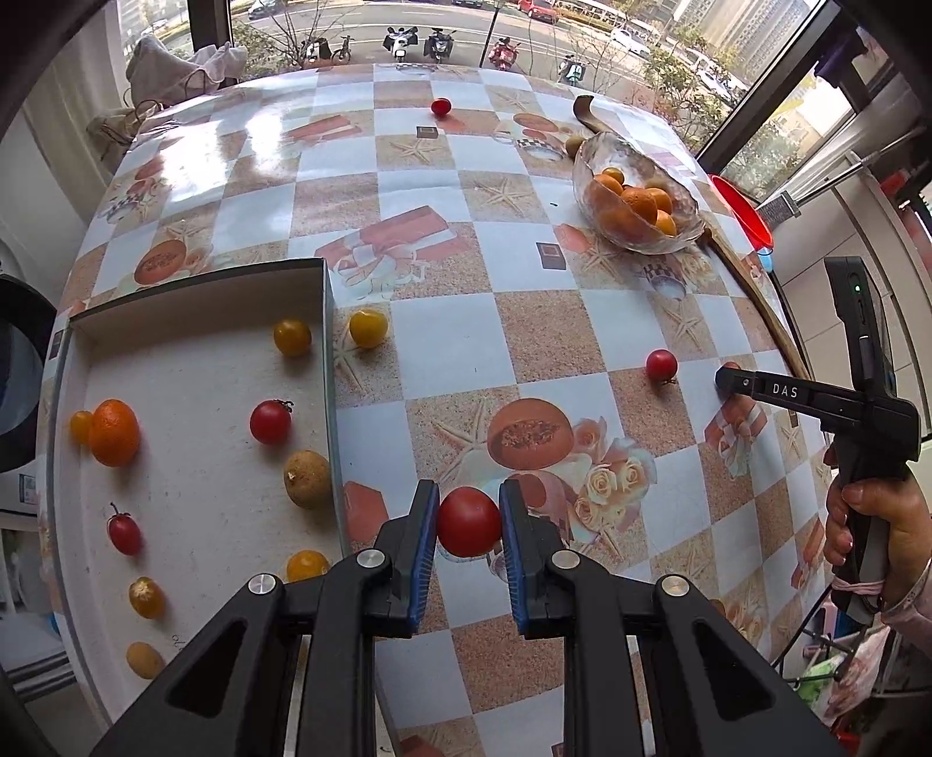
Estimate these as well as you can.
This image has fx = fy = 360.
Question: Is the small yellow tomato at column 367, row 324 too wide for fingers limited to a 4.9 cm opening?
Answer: No.

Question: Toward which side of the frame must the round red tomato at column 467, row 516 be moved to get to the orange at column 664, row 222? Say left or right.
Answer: right

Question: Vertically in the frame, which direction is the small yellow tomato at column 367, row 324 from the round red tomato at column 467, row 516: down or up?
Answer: up

